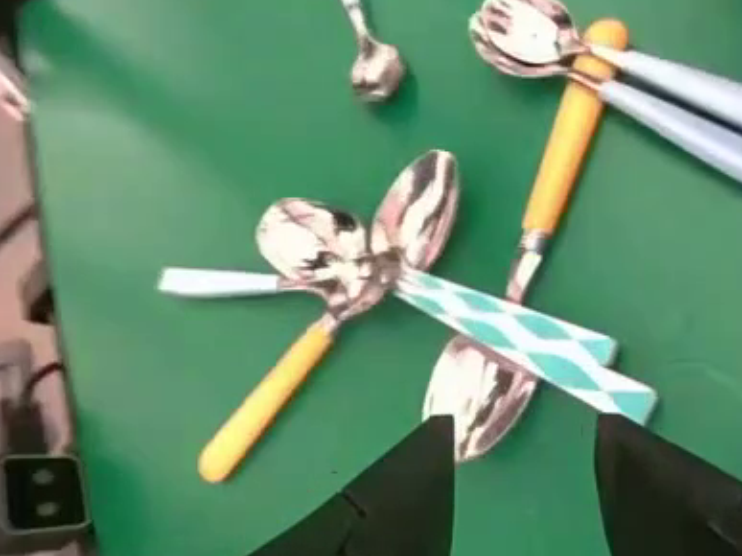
Query: When the teal-and-white diamond handle at (530,338) is pulled away from the orange handle at (223,453), which side of the teal-and-white diamond handle at (530,338) goes last, right or left?
Result: left
Query: Someone told to hand over the right one of the orange handle at (223,453) and the teal-and-white diamond handle at (530,338), as seen in this photo, gives the orange handle at (223,453). Was that wrong?
Result: yes
